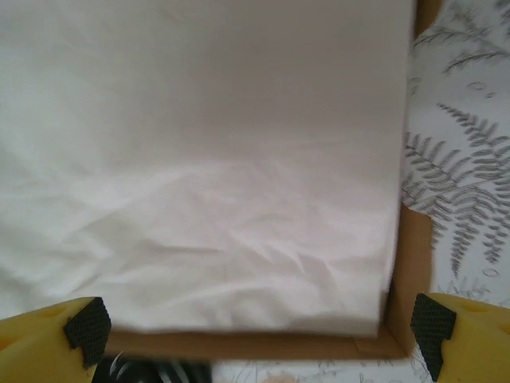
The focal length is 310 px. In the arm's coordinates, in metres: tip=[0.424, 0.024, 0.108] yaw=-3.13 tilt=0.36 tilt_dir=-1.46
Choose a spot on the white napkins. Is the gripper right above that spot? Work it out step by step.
White napkins: at (200, 159)
Where the gripper would land: (264, 260)
Offset right in the picture ≈ -0.027 m
Offset up in the picture ≈ 0.046 m
Picture right, in the arm's axes = (cos(yaw), sin(yaw)) = (cos(-3.13), sin(-3.13)) = (-1.000, -0.012)
Picture up, in the arm's axes = (-sin(yaw), cos(yaw)) = (0.012, -1.000)
Move = offset right × picture right + offset up × picture up = -0.027 × (-1.000, -0.012) + 0.046 × (0.012, -1.000) = (0.028, -0.046) m
New position = tip + move = (0.424, 0.024) + (0.028, -0.046) = (0.452, -0.022) m
Distance to move = √(0.028² + (-0.046)²) = 0.054 m
Lined up (within 0.02 m)? 0.054 ≥ 0.02, so no
